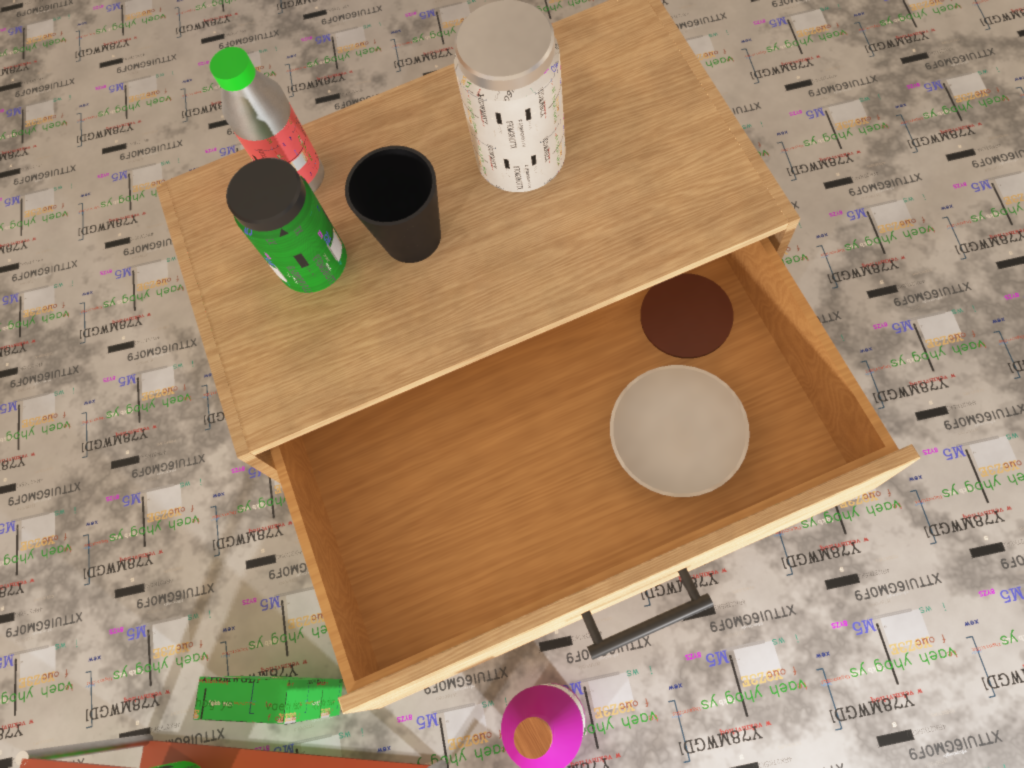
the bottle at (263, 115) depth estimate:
63.4cm
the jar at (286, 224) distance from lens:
60.3cm
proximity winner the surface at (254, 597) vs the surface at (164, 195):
The surface at (164, 195)
